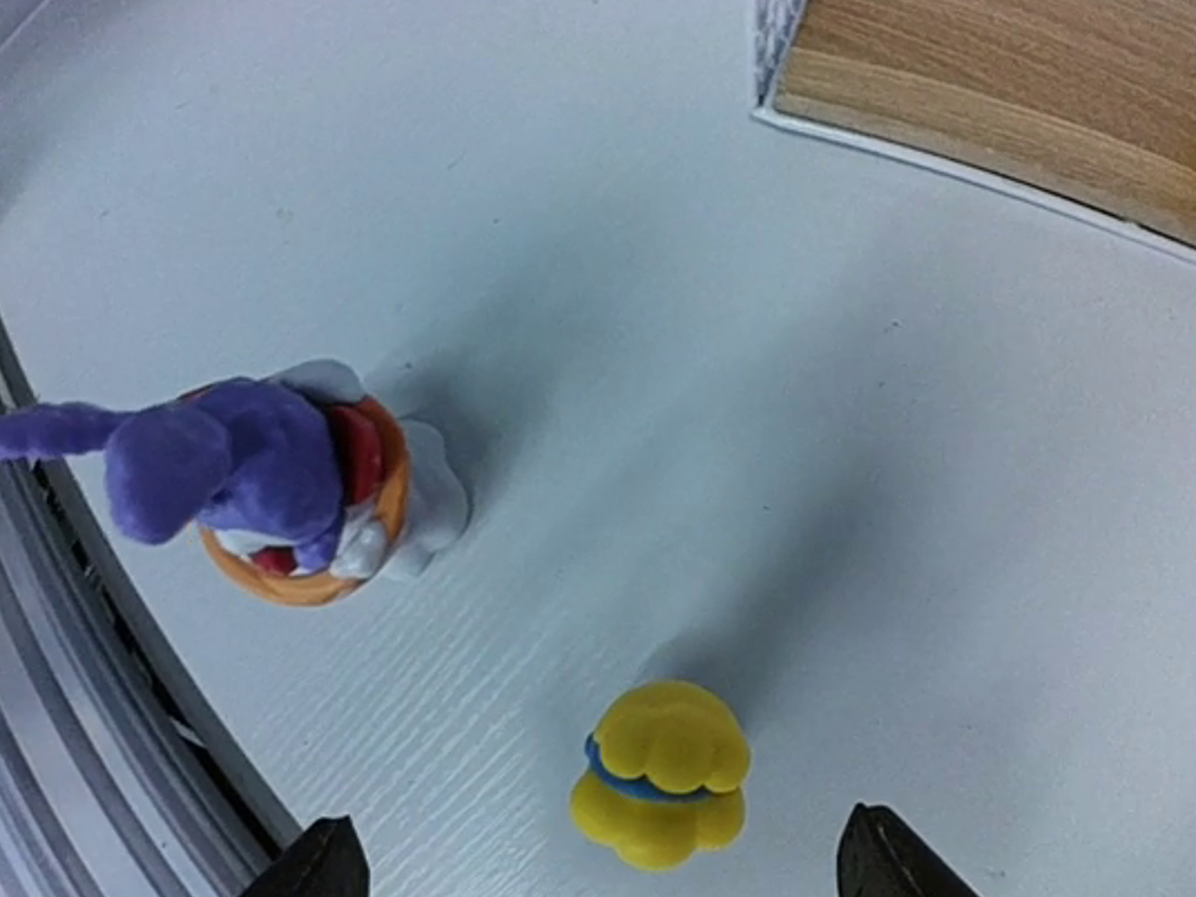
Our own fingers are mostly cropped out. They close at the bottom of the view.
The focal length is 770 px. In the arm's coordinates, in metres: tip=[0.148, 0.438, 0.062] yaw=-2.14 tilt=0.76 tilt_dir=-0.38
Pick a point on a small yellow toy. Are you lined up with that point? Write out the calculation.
Small yellow toy: at (666, 770)
Where the gripper would land if lowered straight down: (627, 830)
Error right in the image: about 0.007 m
Error up in the image: about 0.010 m
Image right, in the arm's axes = (cos(yaw), sin(yaw)) = (cos(-2.14), sin(-2.14)) = (-0.539, -0.842)
Image up, in the arm's axes = (-sin(yaw), cos(yaw)) = (0.842, -0.539)
Move = error right * image right + error up * image up = 0.007 * (-0.539, -0.842) + 0.010 * (0.842, -0.539) = (0.005, -0.011) m
Goal = tip + move = (0.148, 0.438) + (0.005, -0.011) = (0.153, 0.427) m
Length of the move = sqrt(0.005^2 + (-0.011)^2) = 0.012 m
Lined up (within 0.02 m)? 0.012 < 0.02, so yes
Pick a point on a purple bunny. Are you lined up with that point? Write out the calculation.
Purple bunny: at (266, 480)
Where the gripper would land if lowered straight down: (627, 830)
Error right in the image: about -0.049 m
Error up in the image: about 0.054 m
Image right, in the arm's axes = (cos(yaw), sin(yaw)) = (cos(-2.14), sin(-2.14)) = (-0.539, -0.842)
Image up, in the arm's axes = (-sin(yaw), cos(yaw)) = (0.842, -0.539)
Move = error right * image right + error up * image up = -0.049 * (-0.539, -0.842) + 0.054 * (0.842, -0.539) = (0.072, 0.012) m
Goal = tip + move = (0.148, 0.438) + (0.072, 0.012) = (0.220, 0.450) m
Length of the move = sqrt(0.072^2 + 0.012^2) = 0.073 m
Lined up (within 0.02 m)? 0.073 >= 0.02, so no
